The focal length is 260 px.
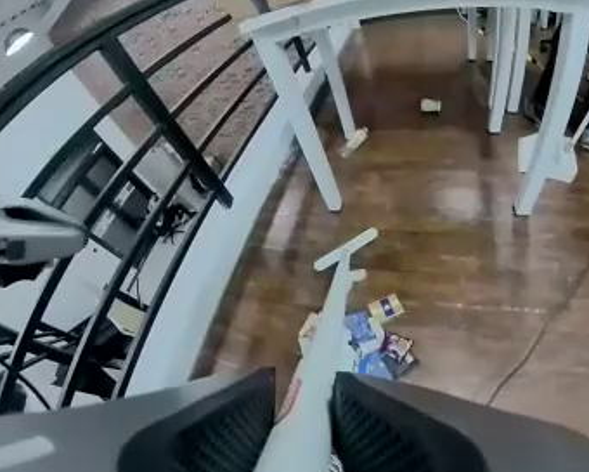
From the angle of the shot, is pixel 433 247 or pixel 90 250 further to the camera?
pixel 90 250

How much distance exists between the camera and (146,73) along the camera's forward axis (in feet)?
2.488

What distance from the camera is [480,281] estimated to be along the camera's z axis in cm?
70.8

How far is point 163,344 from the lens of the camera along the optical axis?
2.815 feet

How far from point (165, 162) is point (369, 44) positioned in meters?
5.268

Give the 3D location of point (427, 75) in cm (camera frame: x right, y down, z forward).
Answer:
(87.9, -108.9, 148.0)

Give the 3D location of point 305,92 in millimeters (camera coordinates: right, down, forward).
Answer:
(70, -1003, 1704)

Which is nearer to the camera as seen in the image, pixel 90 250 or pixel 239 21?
pixel 239 21

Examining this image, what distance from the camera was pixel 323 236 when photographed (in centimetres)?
104.3

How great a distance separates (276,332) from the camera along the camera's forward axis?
0.882m

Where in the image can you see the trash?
(375, 335)

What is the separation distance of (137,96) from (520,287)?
138.3 centimetres

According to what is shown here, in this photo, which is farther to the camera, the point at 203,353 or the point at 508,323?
the point at 203,353

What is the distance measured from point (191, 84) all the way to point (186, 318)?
14.766 feet

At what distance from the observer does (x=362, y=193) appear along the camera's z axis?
109.4 cm

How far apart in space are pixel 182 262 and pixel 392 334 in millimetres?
789

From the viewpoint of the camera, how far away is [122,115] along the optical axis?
499.8cm

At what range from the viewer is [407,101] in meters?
1.373
